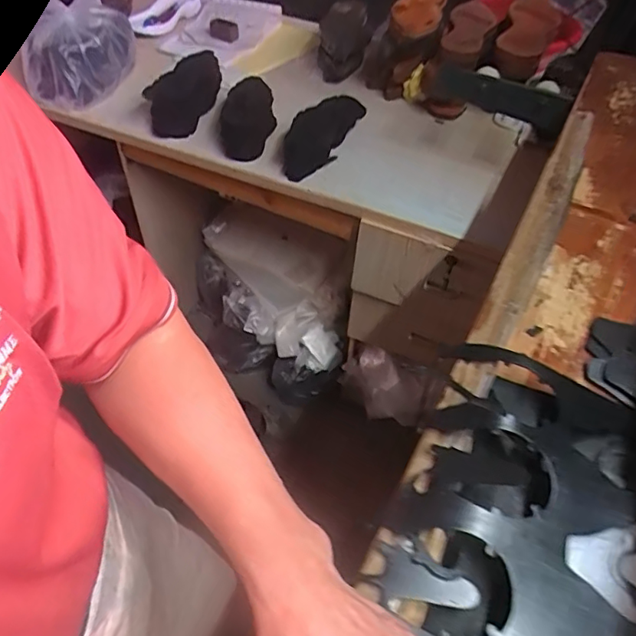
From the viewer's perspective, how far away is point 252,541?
30.4cm

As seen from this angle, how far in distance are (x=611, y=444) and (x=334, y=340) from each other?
1.00m

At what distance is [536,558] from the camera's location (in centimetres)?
35.7

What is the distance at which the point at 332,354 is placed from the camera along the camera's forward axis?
4.632 ft

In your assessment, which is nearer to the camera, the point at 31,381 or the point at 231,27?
the point at 31,381

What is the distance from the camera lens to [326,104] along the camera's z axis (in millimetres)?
1104

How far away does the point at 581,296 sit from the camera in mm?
562

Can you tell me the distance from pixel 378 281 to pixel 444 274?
0.517 feet

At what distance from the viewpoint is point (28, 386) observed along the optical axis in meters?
0.26

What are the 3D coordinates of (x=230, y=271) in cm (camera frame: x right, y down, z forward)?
(-26.1, -13.8, 158.5)

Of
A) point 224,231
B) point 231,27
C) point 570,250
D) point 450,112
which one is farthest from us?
point 224,231

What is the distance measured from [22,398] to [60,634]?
0.15 meters

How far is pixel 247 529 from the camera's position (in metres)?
0.31

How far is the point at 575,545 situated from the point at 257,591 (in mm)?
224

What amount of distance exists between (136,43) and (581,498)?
1.29 metres

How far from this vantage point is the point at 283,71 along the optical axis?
138.5 cm

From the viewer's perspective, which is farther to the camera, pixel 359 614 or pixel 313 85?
pixel 313 85

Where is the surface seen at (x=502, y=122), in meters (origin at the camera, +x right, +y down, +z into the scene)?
(0.406, -0.430, 1.173)

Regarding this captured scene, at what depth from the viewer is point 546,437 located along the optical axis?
417 mm

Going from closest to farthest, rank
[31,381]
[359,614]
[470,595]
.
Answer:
[31,381]
[359,614]
[470,595]

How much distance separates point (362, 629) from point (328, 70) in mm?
1325

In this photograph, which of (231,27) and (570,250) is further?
(231,27)

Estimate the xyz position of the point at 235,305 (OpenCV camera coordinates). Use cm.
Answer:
(-22.6, -3.5, 145.8)
